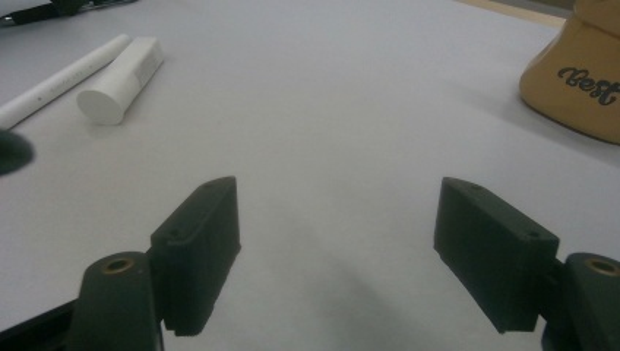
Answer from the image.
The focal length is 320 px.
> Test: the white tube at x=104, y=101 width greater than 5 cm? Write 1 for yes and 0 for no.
0
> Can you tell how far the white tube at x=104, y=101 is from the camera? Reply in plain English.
From the viewpoint of this photo, the white tube at x=104, y=101 is 20.0 cm away.
